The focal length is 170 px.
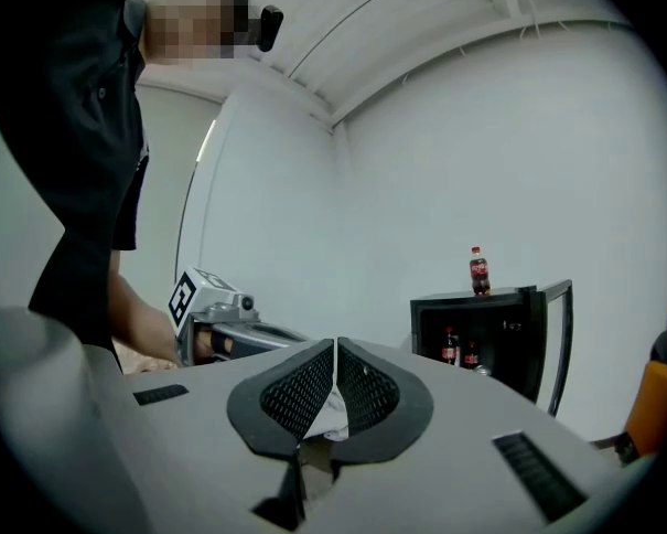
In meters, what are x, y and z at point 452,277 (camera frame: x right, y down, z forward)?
(0.616, 0.060, 0.762)

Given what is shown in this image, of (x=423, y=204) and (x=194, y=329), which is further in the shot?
(x=423, y=204)

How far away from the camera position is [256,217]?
85.6cm

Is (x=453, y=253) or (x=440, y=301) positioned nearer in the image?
(x=440, y=301)

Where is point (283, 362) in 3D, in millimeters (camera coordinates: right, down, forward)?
(-23, 46, 72)

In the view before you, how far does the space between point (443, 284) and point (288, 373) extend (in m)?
0.948

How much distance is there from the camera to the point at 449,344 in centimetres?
56.1

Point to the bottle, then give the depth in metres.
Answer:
(479, 271), 0.447 metres

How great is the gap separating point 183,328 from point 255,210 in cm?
84.9

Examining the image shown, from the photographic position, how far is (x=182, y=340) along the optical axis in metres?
0.148

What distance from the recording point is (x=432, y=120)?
78.3 cm

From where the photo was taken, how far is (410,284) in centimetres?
92.6

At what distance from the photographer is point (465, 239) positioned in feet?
2.352

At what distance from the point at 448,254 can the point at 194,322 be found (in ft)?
3.274

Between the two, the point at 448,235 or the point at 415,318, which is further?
the point at 448,235

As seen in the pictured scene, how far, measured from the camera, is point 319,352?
8.7cm

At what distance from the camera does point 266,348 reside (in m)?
0.134

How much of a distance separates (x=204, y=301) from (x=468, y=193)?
3.611 feet
